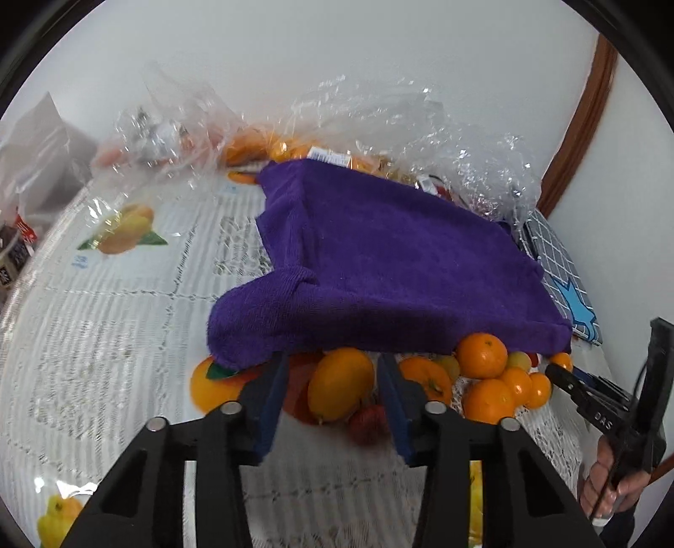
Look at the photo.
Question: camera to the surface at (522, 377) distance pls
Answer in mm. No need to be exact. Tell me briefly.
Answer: Estimated at 160 mm.

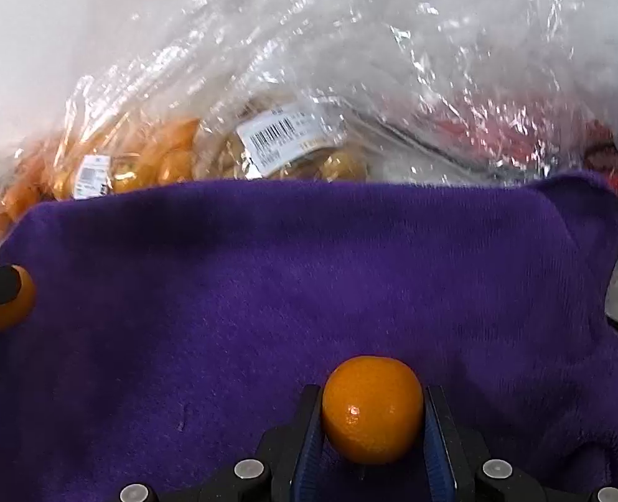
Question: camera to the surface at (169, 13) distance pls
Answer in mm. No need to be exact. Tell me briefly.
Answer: Estimated at 240 mm.

